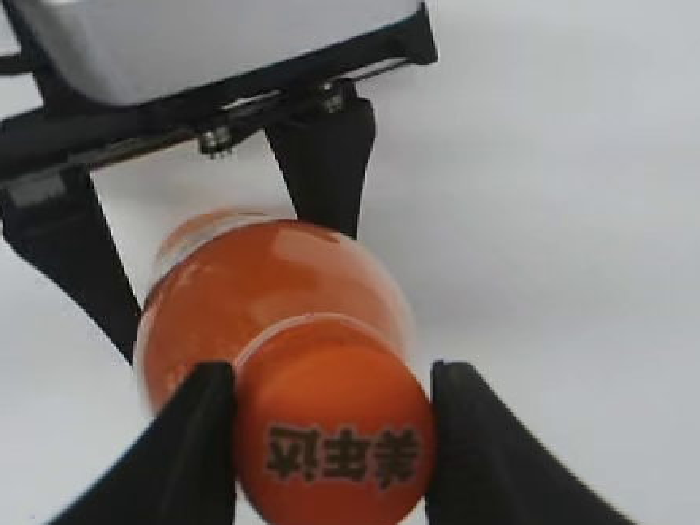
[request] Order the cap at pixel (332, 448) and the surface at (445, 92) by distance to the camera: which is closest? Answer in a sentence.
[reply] The cap at pixel (332, 448) is closer to the camera.
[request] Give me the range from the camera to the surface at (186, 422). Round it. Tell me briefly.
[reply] 0.10 m.
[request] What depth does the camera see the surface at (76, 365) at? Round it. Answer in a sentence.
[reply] It's roughly 0.32 m from the lens.
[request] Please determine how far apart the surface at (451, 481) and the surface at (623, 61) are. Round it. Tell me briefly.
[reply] Somewhere around 0.32 m.
